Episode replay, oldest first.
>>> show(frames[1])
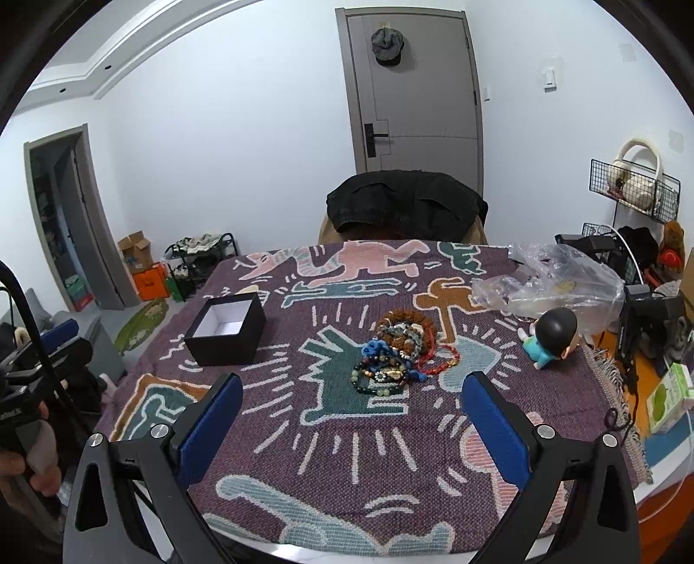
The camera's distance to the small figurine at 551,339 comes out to 0.26 m.
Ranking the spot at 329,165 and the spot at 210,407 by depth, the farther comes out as the spot at 329,165.
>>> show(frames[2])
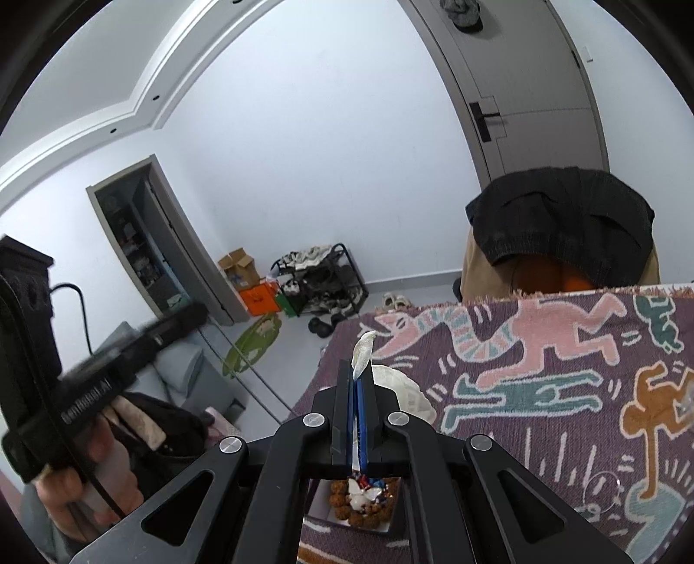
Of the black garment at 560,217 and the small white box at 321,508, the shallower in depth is the small white box.
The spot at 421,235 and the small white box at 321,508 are 1.65 m apart.
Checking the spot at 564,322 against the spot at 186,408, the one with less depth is the spot at 564,322.
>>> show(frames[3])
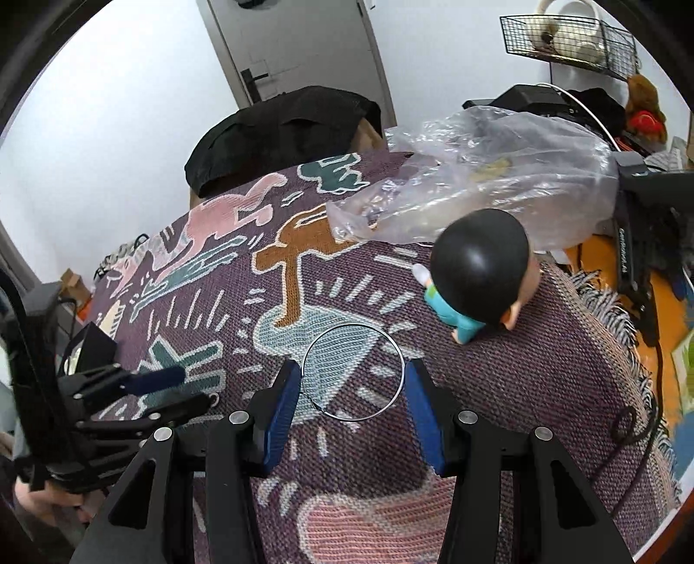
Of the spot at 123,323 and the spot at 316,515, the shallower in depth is the spot at 316,515.
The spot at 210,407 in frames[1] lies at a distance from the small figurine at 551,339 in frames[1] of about 0.35 m.
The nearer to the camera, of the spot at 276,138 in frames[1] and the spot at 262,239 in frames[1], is the spot at 276,138 in frames[1].
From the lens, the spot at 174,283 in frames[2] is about 3.08 m away.
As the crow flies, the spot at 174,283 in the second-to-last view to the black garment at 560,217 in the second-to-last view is 3.91 m.
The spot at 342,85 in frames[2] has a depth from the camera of 1.21 m.
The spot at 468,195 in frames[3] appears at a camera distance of 0.16 m.
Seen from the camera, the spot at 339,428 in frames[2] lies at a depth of 0.08 m.
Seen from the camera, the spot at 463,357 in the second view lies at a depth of 0.38 m.
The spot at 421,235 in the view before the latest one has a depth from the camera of 1.67 m.
